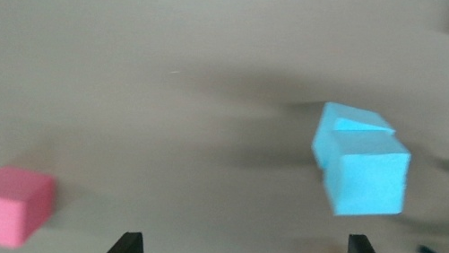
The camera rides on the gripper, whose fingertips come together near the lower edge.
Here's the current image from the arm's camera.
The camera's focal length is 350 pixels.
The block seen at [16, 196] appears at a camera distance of 14.7 inches.
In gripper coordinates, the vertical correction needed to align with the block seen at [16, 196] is 1.9 inches down.
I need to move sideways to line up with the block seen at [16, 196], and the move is 10.4 inches left.
